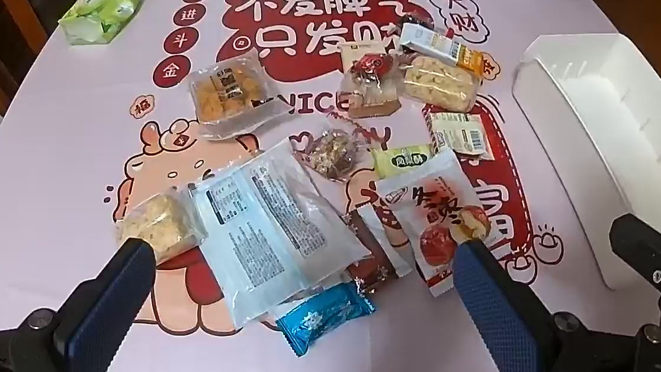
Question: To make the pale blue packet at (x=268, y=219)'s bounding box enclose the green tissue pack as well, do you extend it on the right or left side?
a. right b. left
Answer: b. left

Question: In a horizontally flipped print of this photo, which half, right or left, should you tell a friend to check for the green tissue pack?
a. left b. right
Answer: b. right

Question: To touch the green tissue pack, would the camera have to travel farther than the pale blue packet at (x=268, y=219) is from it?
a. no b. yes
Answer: b. yes

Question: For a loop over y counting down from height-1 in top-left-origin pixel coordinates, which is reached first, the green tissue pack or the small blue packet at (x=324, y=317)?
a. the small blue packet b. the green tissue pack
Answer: a. the small blue packet

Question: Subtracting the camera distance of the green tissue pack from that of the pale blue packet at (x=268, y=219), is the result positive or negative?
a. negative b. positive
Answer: a. negative

